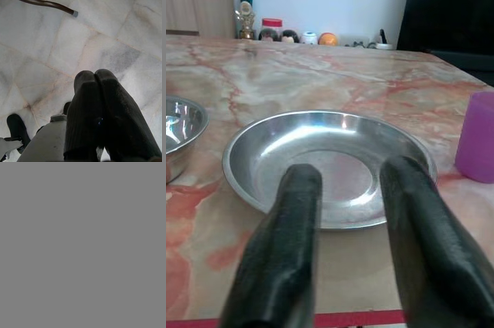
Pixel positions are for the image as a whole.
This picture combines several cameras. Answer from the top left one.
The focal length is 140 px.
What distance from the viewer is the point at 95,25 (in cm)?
64.0

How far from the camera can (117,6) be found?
0.637 meters

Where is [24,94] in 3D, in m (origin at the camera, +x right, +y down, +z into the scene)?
(-0.268, 0.062, 0.650)

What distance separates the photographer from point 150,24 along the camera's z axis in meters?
0.629

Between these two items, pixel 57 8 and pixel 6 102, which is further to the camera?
pixel 6 102

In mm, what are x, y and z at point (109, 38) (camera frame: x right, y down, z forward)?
(135, -200, 638)

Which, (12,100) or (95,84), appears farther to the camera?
(12,100)

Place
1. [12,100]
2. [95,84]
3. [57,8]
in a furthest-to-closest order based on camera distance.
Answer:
[12,100] → [57,8] → [95,84]

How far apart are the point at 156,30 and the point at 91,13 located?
0.312 meters

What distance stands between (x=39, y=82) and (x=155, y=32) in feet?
1.932

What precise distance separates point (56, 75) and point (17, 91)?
0.201 meters

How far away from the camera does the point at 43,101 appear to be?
0.643 m

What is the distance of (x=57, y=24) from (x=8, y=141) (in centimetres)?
53.3

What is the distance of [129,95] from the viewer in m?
0.070

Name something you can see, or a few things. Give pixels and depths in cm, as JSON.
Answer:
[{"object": "tiled floor", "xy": [24, 47], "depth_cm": 65.3}]

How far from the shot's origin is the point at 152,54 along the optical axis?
63.4 centimetres

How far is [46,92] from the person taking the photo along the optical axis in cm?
64.5

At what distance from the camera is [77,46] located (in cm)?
64.3
